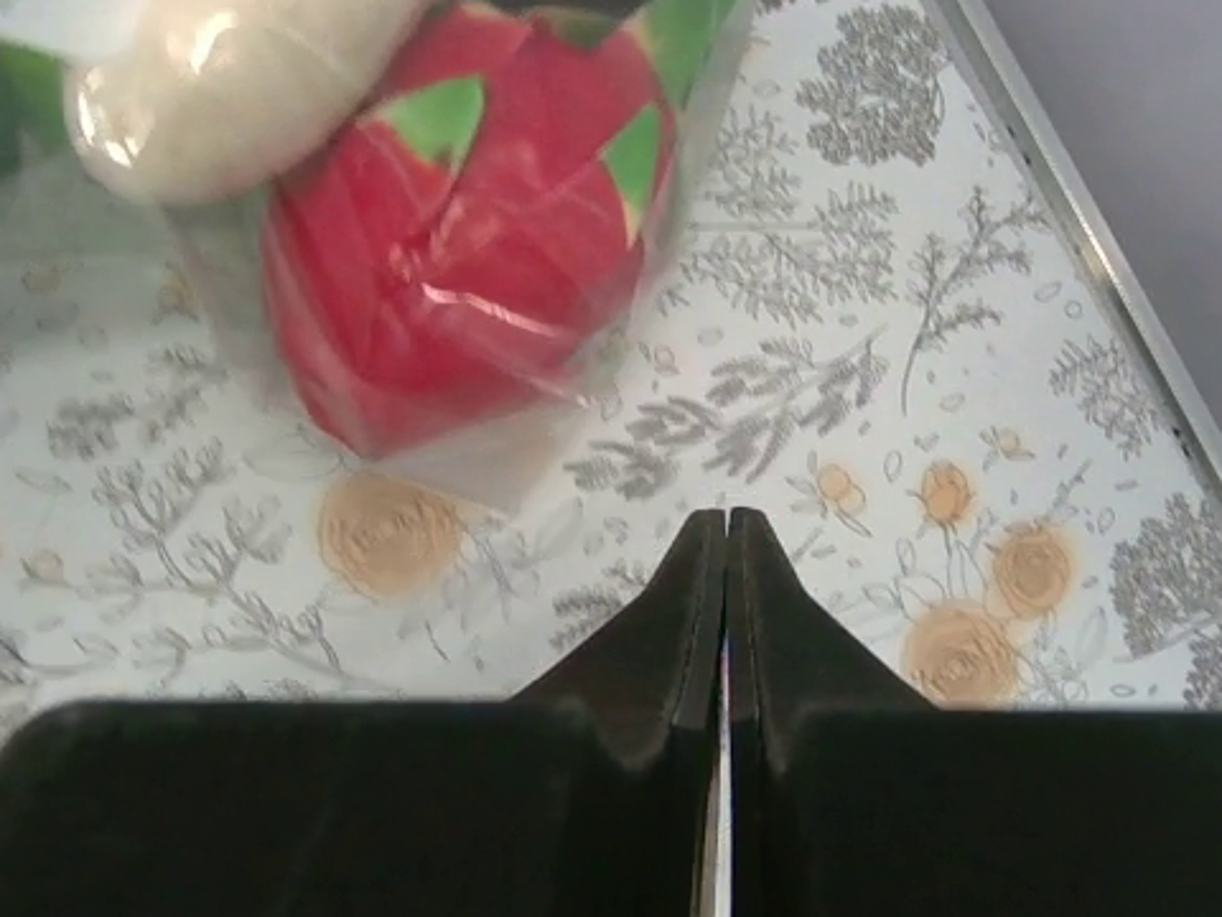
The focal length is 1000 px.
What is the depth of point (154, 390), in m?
0.283
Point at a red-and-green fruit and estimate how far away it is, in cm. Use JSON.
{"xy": [467, 235], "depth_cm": 21.9}
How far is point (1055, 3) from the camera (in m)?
0.369
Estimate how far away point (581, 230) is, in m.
0.231
